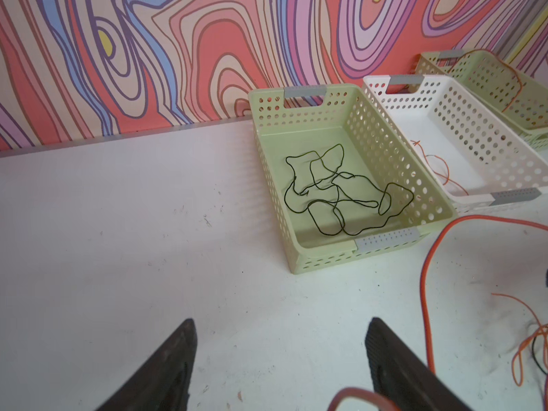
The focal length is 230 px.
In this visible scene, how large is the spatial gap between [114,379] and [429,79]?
67.5 cm

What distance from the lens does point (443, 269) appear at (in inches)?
12.62

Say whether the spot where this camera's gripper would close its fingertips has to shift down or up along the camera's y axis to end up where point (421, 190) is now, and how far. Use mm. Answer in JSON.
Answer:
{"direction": "up", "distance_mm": 69}

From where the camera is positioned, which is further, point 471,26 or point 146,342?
point 471,26

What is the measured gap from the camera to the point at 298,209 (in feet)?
1.168

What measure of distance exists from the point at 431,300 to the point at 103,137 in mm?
597

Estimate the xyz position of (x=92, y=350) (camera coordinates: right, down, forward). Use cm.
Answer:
(-18.9, 14.2, 24.9)

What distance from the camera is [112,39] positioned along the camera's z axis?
13.96 inches

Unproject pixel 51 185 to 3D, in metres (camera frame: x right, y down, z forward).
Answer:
(-0.338, -0.028, 0.361)

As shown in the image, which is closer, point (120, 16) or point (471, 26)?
point (120, 16)

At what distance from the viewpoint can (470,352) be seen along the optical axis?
0.265 meters

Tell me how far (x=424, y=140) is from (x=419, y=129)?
0.032 meters

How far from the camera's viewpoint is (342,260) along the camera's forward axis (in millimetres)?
302

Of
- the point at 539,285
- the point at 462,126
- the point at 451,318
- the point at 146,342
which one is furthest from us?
the point at 462,126

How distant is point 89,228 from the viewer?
0.325 meters

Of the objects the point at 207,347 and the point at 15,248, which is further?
the point at 15,248

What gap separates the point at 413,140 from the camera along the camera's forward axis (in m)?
0.472

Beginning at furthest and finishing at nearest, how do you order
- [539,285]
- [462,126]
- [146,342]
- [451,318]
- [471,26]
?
[471,26] > [462,126] > [539,285] > [451,318] > [146,342]

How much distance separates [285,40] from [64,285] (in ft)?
1.616

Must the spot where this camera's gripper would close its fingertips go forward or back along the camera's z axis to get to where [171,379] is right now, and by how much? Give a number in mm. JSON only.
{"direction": "back", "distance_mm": 19}

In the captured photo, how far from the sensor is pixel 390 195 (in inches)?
14.53

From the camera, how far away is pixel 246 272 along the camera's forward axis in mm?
302

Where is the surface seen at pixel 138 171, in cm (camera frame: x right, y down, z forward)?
(-22.2, -5.3, 38.6)

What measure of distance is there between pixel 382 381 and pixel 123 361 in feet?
0.883

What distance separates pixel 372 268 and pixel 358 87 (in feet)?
0.992

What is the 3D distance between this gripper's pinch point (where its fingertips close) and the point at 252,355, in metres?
0.191

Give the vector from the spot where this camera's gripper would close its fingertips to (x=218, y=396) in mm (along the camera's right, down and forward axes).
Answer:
(-57, 128, 139)
